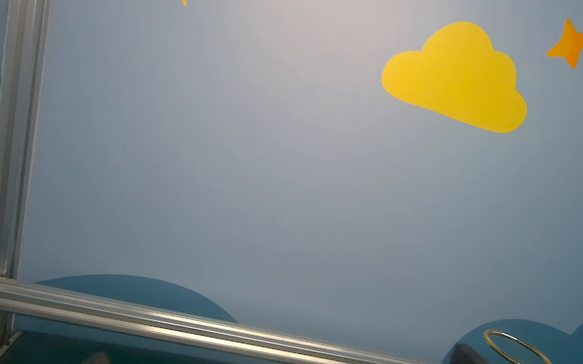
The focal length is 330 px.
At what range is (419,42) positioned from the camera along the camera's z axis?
0.494 m

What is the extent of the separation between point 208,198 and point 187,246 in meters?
0.082

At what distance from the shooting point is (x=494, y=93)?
0.534 m

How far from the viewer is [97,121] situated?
0.457 m

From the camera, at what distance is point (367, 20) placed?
0.474 metres

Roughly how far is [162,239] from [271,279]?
18.8 cm

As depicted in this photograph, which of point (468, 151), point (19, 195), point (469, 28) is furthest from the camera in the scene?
point (468, 151)

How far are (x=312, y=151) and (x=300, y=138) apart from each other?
0.028 m

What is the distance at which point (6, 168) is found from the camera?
44.0 centimetres

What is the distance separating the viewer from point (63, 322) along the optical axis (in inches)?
18.55

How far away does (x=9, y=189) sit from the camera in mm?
447

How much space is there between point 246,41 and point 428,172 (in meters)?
0.344

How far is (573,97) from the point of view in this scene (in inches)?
21.94

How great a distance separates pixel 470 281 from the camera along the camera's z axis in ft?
2.046

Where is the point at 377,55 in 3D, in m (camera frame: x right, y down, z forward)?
(0.125, -0.171, 0.490)

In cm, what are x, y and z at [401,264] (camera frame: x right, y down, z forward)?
(18.9, 13.4, 59.2)

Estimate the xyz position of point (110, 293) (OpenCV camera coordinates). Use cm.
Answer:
(-28.8, 16.5, 52.5)

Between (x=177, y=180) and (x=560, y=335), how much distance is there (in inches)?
30.72

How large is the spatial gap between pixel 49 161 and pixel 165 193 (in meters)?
0.165

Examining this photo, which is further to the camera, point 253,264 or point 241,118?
point 253,264

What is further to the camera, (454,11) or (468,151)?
(468,151)

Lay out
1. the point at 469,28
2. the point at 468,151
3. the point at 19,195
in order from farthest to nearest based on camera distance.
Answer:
the point at 468,151 → the point at 469,28 → the point at 19,195

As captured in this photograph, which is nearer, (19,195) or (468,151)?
(19,195)
